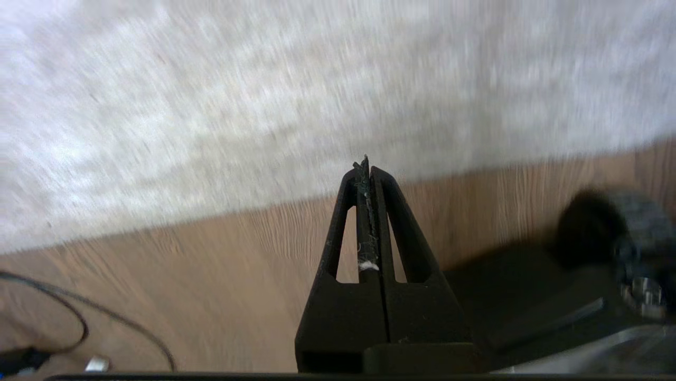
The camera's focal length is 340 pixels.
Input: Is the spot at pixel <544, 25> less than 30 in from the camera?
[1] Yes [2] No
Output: 1
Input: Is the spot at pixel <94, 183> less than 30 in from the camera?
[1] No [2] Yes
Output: 2
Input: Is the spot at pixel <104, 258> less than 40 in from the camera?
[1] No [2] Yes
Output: 2
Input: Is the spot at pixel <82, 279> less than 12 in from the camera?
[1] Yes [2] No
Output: 2
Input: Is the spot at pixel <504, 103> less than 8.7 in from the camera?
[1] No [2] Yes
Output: 1
